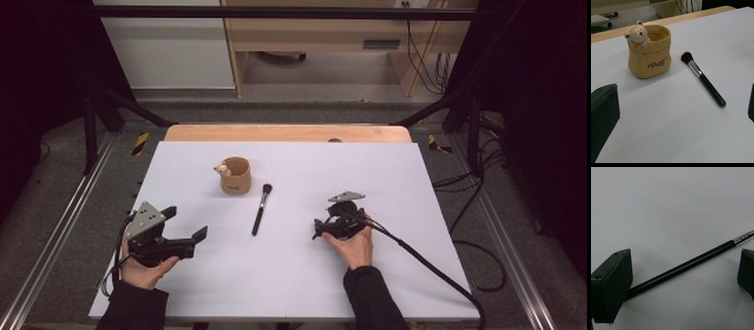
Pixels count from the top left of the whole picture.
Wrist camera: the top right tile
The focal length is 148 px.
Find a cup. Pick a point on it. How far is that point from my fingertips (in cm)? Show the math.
Where the fingertips would meet: pixel (681, 91), depth ≈ 11.4 cm
Cup: pixel (650, 52), depth ≈ 24.9 cm
Forward = object depth - fingertip depth = 24.9 - 11.4 = 13.5 cm
Right of the fingertips ≈ -4.0 cm
Down from the fingertips ≈ -5.6 cm
Straight-line distance = √(forward² + right² + down²) = √(13.5² + (-4.0)² + (-5.6)²) = 15.2 cm
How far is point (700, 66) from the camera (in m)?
0.321
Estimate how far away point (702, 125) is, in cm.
22.0
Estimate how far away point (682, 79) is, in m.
0.291
